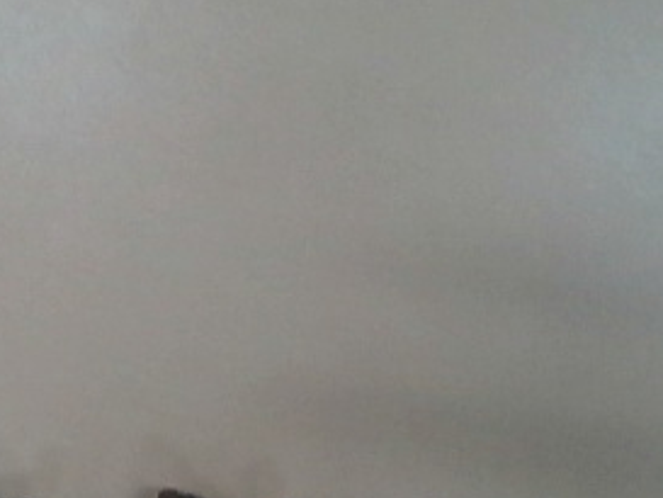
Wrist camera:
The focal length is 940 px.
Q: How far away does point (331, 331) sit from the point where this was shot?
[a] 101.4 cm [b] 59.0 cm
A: [b] 59.0 cm
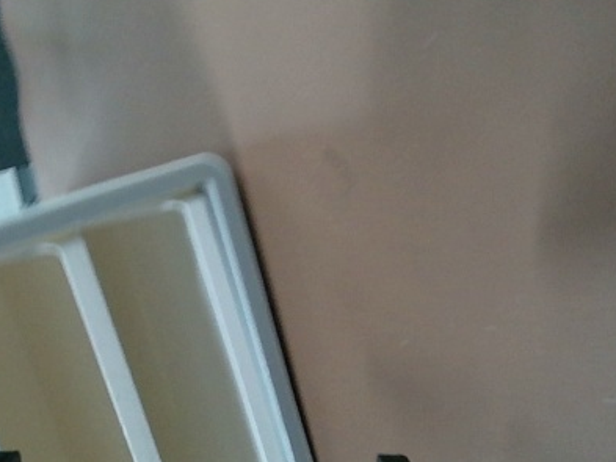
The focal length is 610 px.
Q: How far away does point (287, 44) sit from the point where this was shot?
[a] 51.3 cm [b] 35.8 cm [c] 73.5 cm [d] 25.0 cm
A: [d] 25.0 cm
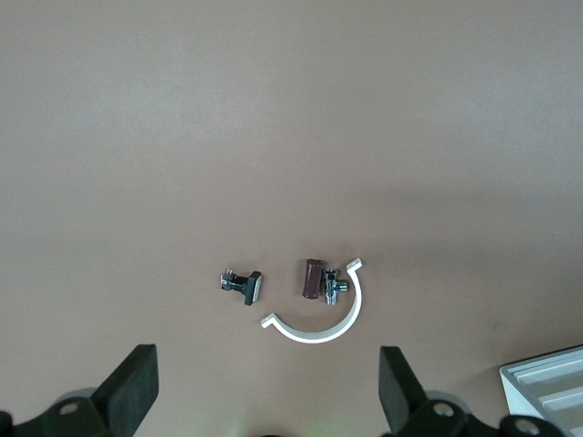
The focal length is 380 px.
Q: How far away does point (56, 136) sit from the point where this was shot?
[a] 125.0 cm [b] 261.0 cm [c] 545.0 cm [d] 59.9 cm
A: [d] 59.9 cm
